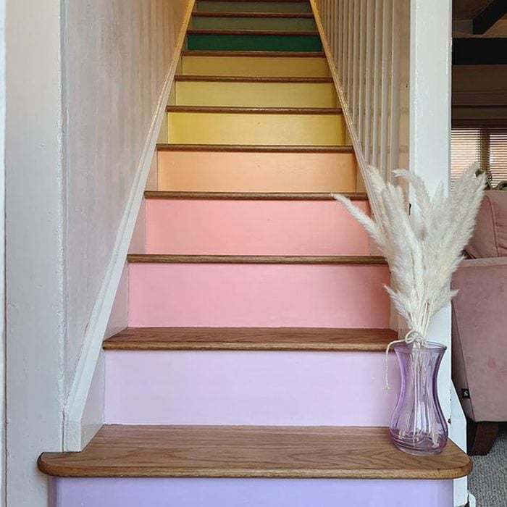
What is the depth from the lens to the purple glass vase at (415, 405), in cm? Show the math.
Opposite edges: (418, 345), (418, 454)
Real span across the line of sight ≈ 22.9 cm
Span in the image = 454 - 345 = 109 px
Focal length ≈ 530 px
Distance = focal length × real span / span in the image = 530 × 22.9 / 109 = 111.3 cm
